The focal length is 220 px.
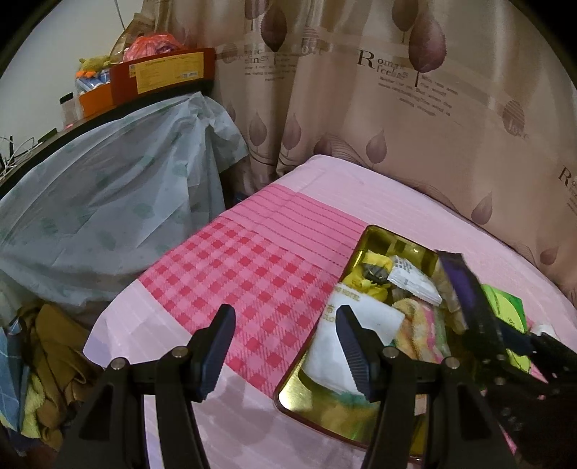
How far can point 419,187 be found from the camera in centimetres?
43.3

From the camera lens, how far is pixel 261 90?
42.2 cm

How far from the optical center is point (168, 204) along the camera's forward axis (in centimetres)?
60.3

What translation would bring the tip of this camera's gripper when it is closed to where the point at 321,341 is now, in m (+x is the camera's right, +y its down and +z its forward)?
(0.027, 0.035, 0.024)

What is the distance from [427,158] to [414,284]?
13.92 inches

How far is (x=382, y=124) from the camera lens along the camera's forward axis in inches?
15.92

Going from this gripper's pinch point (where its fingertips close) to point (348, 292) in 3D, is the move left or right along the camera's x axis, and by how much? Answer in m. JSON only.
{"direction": "right", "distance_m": 0.048}

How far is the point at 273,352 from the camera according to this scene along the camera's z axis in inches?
7.77

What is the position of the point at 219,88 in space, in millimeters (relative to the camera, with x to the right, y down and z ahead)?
(-224, -548, 592)

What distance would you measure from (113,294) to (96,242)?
0.178 m

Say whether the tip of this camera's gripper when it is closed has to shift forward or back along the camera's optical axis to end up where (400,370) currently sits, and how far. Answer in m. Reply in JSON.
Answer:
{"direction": "back", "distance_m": 0.069}

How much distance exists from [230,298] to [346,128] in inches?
18.66

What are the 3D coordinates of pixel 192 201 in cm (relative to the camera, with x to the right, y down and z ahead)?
(-30.7, -15.7, 67.8)

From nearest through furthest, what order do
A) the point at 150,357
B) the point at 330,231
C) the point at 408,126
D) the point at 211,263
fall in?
the point at 150,357, the point at 211,263, the point at 330,231, the point at 408,126

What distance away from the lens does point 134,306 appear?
0.215 metres

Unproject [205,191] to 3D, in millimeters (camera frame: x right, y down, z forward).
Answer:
(-281, -202, 726)

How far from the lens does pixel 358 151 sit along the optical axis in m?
0.491

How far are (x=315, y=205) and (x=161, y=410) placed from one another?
1.183 ft

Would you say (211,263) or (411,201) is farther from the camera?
(411,201)

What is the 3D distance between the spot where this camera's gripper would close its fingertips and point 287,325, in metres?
0.099

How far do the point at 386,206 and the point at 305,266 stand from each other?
22.5 cm

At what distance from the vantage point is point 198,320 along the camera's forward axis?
0.214 meters

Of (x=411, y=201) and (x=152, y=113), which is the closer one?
(x=411, y=201)

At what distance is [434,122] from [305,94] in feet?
0.923

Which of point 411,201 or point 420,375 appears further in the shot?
point 411,201

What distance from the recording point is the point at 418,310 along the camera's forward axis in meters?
0.171

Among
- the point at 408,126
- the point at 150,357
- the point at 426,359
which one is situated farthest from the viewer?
the point at 408,126
